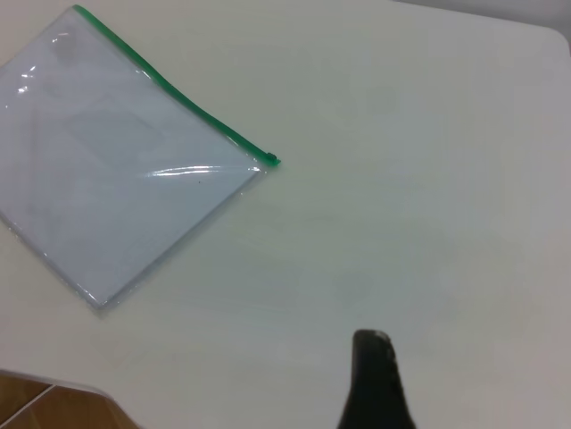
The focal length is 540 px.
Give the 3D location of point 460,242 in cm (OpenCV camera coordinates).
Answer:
(18.1, 2.4, 54.8)

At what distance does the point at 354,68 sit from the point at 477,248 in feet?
0.89

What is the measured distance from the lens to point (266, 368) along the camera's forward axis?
1.540 feet

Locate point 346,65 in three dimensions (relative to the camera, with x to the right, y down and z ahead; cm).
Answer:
(8.1, -18.9, 67.3)

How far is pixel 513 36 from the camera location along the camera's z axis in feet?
2.36

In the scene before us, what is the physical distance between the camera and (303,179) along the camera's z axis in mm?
578

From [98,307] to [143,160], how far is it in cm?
16.8

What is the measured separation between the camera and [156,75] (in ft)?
2.10

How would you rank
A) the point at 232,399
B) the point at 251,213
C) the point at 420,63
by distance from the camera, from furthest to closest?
the point at 420,63 → the point at 251,213 → the point at 232,399

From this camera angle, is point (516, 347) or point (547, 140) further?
point (547, 140)

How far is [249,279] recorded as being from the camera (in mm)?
513

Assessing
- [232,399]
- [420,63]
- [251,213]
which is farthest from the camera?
[420,63]

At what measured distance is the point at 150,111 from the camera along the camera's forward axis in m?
0.61

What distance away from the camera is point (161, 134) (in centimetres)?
59.8

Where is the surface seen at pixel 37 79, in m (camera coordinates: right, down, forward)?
(-0.279, -0.161, 0.628)

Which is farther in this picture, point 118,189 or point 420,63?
point 420,63

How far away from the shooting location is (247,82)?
0.65 m

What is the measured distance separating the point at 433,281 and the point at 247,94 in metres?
0.30

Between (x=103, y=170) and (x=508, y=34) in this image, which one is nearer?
(x=103, y=170)

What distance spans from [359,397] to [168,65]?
61.6 centimetres

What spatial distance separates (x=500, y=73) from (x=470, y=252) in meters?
0.27

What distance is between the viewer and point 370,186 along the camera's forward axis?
1.896 feet

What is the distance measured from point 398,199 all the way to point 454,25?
11.83 inches
